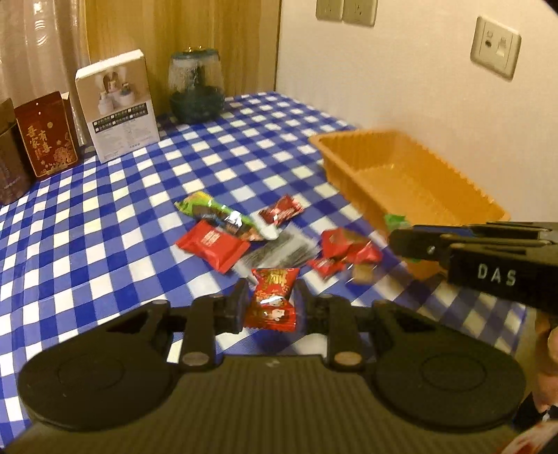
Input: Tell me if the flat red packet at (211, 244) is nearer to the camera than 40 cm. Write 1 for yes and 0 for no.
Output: 1
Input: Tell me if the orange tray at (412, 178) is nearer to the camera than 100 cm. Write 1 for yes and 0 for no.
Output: 1
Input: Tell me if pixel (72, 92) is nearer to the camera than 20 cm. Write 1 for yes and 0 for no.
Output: 0
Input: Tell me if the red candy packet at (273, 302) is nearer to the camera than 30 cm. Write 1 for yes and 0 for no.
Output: 1
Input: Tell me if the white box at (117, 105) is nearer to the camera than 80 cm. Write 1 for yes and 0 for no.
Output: 1
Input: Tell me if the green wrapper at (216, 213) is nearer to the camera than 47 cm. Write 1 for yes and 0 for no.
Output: 1
